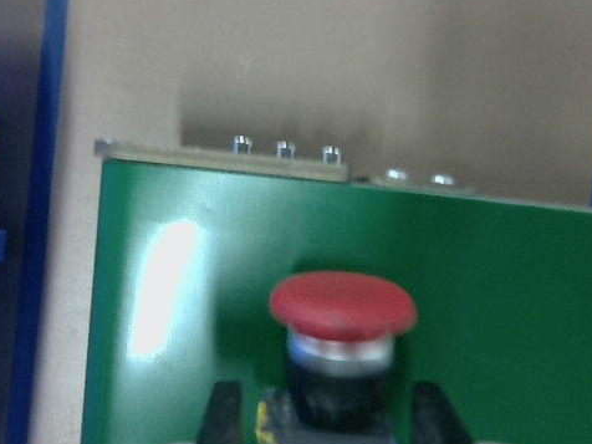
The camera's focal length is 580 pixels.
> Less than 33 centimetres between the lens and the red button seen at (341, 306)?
Yes
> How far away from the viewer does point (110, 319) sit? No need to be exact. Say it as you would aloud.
Eighteen centimetres
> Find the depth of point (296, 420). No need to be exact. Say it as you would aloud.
Sixteen centimetres
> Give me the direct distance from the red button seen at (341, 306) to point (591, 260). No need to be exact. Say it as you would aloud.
Eight centimetres
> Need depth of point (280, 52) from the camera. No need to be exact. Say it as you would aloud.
Twenty-four centimetres
